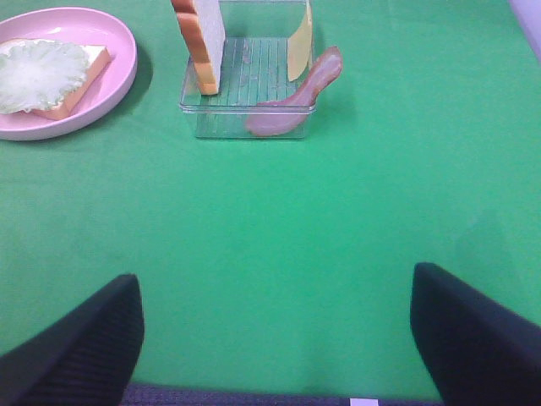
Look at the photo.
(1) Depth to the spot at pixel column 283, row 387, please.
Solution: 29.8 cm
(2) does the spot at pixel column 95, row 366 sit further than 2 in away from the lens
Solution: yes
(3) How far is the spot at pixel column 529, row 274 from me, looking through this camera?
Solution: 34.3 cm
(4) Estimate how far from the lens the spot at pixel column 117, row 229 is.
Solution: 37.3 cm
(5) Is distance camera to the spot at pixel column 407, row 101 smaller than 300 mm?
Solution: no
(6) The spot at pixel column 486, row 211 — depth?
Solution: 37.7 cm
